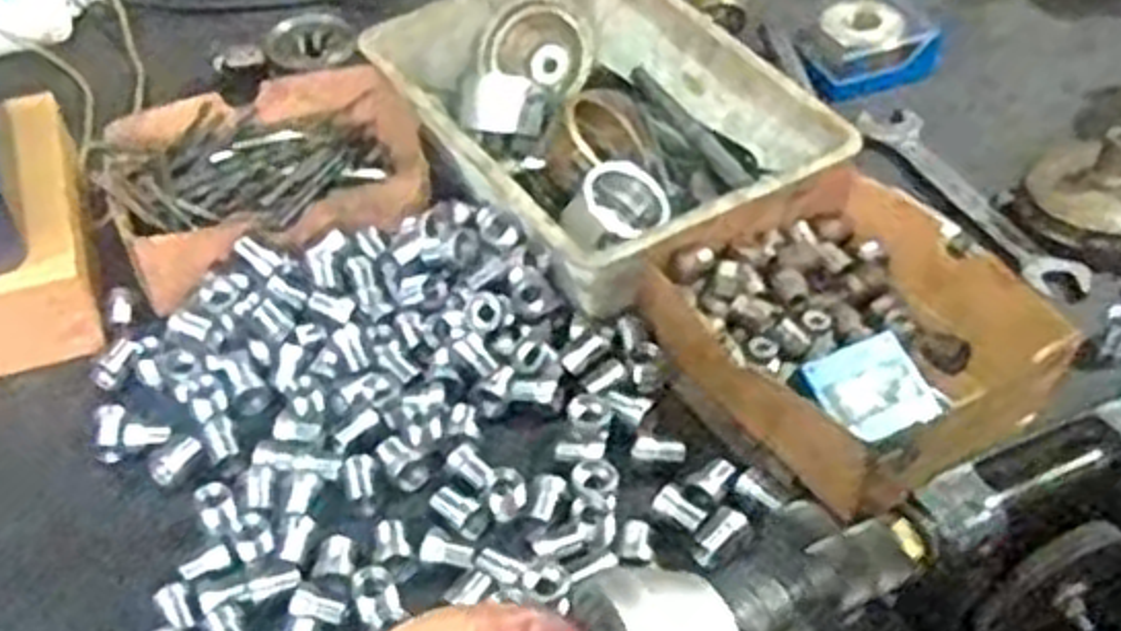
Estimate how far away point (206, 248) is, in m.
0.695
